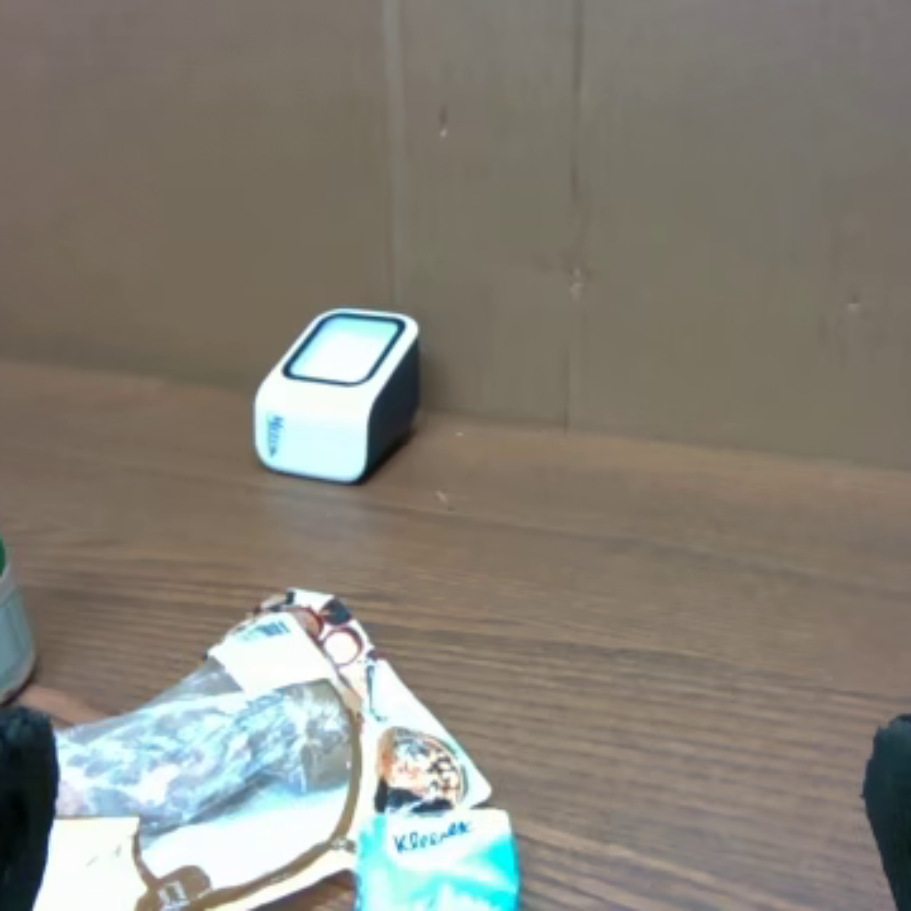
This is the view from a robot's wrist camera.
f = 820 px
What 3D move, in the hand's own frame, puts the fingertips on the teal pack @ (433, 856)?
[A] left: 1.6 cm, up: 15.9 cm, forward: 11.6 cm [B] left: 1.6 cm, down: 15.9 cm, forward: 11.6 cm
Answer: [B] left: 1.6 cm, down: 15.9 cm, forward: 11.6 cm
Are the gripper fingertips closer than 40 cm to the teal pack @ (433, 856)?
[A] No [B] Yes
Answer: [B] Yes
